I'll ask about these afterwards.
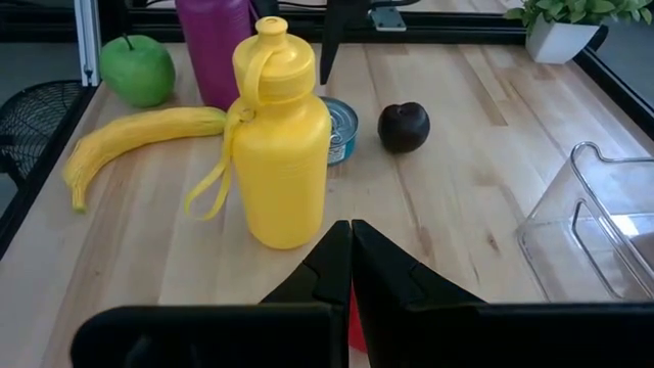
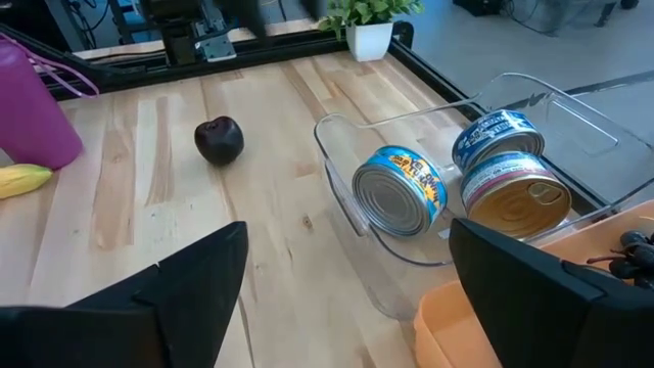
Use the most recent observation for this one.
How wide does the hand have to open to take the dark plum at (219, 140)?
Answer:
Just about 5.4 centimetres.
